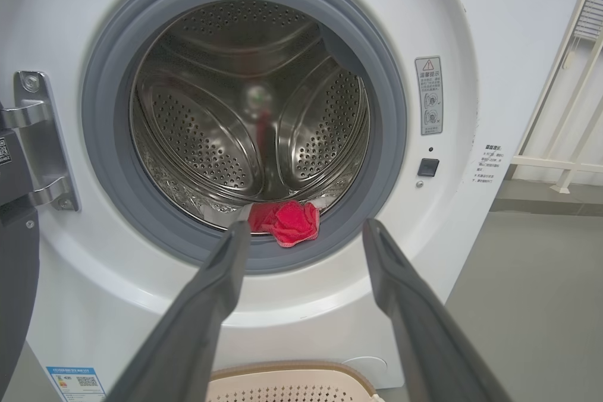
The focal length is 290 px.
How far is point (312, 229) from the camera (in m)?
0.409
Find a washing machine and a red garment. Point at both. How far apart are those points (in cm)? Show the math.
Washing machine: pixel (153, 100), depth ~ 60.3 cm
Red garment: pixel (288, 219), depth ~ 42.9 cm
Gap in the image plane ~ 38.1 cm
Depth gap = 60.3 - 42.9 = 17.4 cm
Straight-line distance = sqrt(gap in the image plane**2 + depth gap**2) = sqrt(38.1**2 + 17.4**2) = 41.9 cm
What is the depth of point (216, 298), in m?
0.079
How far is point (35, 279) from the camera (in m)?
0.275
